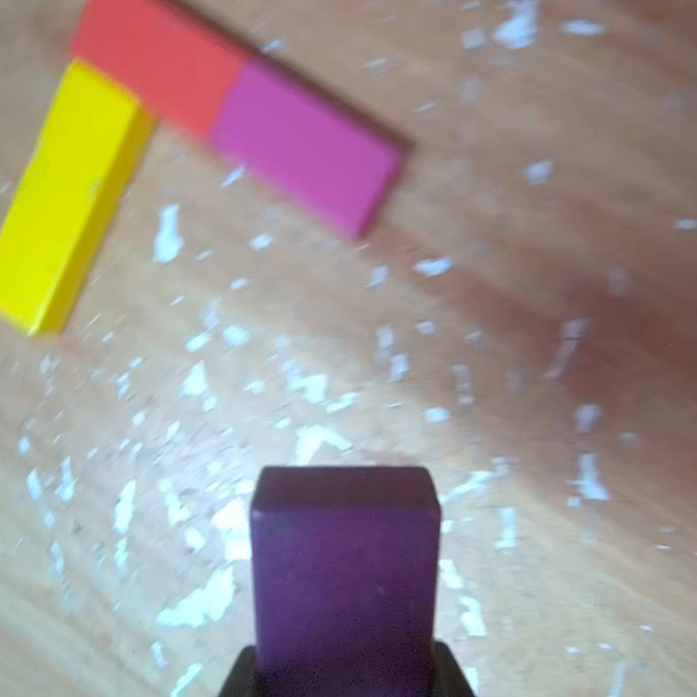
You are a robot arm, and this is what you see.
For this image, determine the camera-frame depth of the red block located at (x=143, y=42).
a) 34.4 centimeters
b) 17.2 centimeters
b
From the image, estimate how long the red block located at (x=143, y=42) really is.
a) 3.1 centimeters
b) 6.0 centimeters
b
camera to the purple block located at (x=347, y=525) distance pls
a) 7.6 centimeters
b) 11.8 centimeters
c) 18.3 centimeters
a
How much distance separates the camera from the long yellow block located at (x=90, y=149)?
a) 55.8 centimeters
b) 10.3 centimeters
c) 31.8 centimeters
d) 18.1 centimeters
d
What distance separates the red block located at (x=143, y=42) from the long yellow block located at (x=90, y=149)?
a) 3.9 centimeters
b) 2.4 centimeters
a
